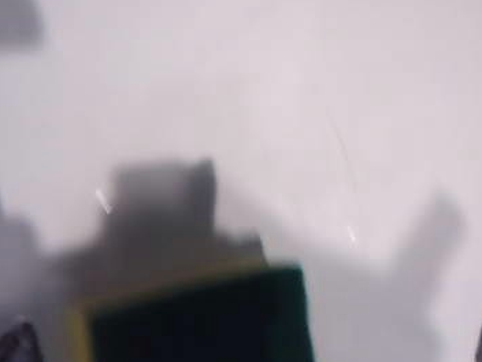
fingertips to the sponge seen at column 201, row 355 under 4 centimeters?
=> no
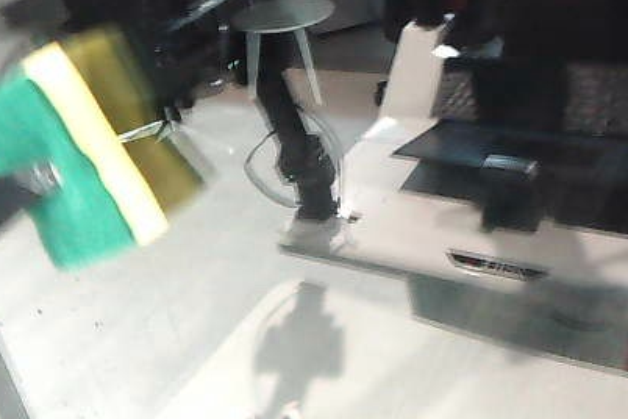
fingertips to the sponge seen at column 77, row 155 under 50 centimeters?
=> yes
